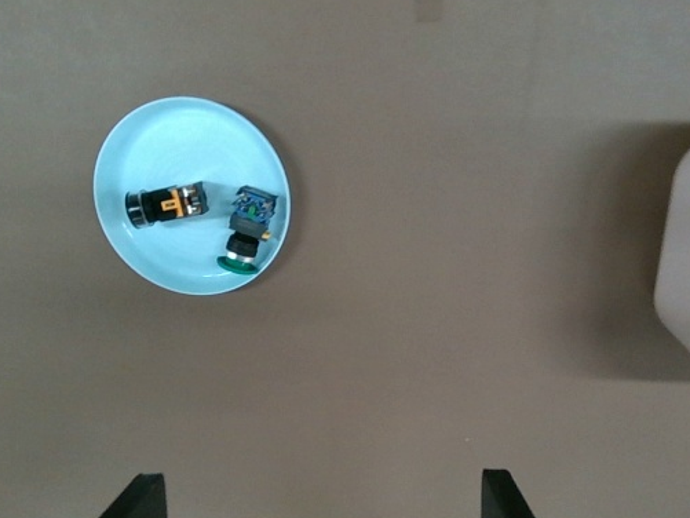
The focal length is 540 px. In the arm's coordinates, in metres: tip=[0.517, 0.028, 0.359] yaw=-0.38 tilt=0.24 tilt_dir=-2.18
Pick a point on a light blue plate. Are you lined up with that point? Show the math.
Light blue plate: at (171, 142)
Going straight down, the gripper lands at: (370, 223)
Gap right in the image ≈ -0.185 m
Gap up in the image ≈ 0.079 m
Image right, in the arm's axes = (cos(yaw), sin(yaw)) = (cos(-0.38), sin(-0.38)) = (0.929, -0.371)
Image up, in the arm's axes = (-sin(yaw), cos(yaw)) = (0.371, 0.929)
Move = gap right · image right + gap up · image up = -0.185 · (0.929, -0.371) + 0.079 · (0.371, 0.929) = (-0.143, 0.142) m
Target = tip + move = (0.517, 0.028) + (-0.143, 0.142) = (0.374, 0.170) m
Length of the move = √((-0.143)² + 0.142²) = 0.202 m
Lined up (within 0.02 m)? 0.202 ≥ 0.02, so no
